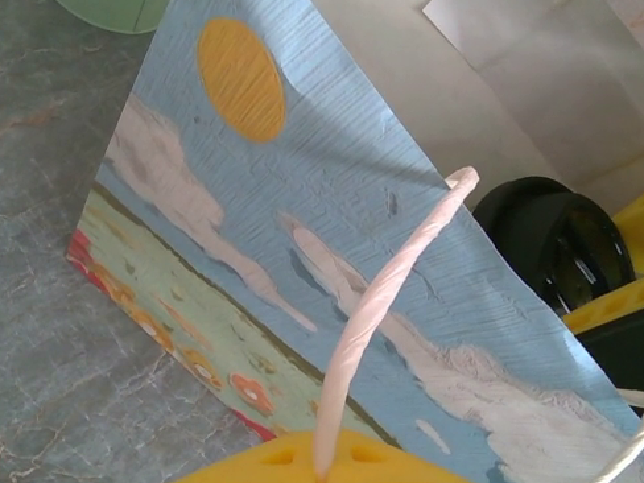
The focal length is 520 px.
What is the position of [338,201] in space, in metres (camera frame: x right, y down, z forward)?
(0.004, -0.009, 0.123)

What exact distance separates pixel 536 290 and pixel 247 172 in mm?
101

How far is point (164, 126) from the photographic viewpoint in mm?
146

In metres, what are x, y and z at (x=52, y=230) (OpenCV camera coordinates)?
(-0.168, -0.007, 0.319)

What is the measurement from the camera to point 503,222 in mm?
188

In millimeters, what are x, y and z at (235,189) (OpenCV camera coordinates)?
(-24, -14, 144)

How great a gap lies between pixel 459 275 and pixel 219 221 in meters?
0.077

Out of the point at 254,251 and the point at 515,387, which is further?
the point at 254,251

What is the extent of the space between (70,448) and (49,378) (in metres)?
0.042

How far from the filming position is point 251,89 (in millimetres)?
116

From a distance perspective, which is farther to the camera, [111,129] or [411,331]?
[111,129]

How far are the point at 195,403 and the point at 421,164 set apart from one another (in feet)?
0.910

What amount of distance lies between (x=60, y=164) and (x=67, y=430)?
6.52 inches

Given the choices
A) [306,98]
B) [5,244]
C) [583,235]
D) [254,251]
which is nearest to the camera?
[306,98]

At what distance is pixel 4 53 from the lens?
0.334m

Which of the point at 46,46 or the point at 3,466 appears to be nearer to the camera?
the point at 3,466

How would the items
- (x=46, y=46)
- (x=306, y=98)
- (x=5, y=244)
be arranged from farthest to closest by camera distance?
(x=46, y=46) → (x=5, y=244) → (x=306, y=98)

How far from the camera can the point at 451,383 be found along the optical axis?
14.7 centimetres

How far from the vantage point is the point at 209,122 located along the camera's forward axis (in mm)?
133

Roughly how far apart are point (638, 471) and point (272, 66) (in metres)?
0.131

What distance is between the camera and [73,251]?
0.295 m

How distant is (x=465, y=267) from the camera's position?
0.382 feet

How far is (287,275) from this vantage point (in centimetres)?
15.9
